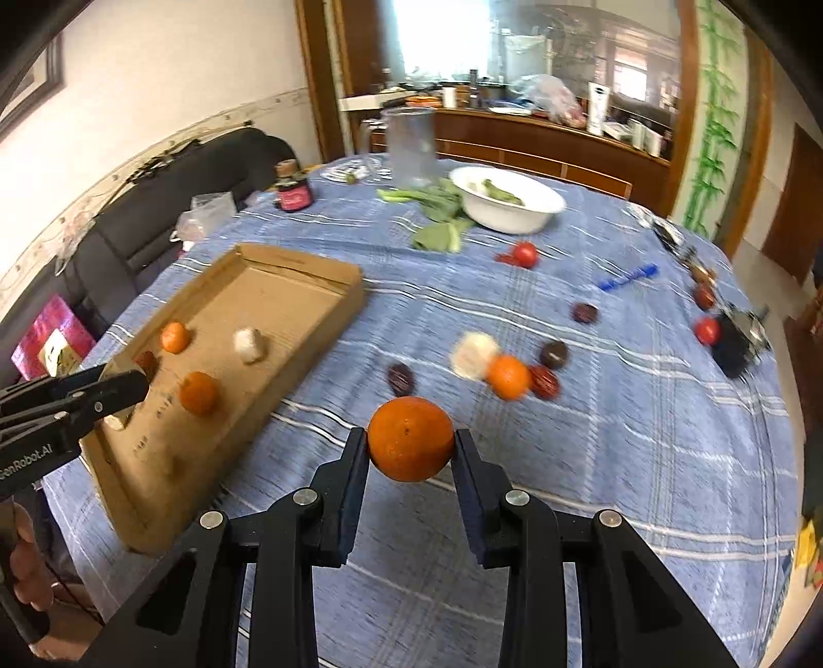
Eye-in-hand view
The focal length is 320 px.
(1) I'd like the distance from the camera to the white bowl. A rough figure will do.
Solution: 37 centimetres.
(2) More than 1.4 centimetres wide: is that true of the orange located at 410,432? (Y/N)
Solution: Y.
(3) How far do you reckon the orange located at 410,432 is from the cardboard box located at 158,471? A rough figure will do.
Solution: 21 centimetres.
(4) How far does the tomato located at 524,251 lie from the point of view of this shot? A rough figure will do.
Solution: 31 centimetres.
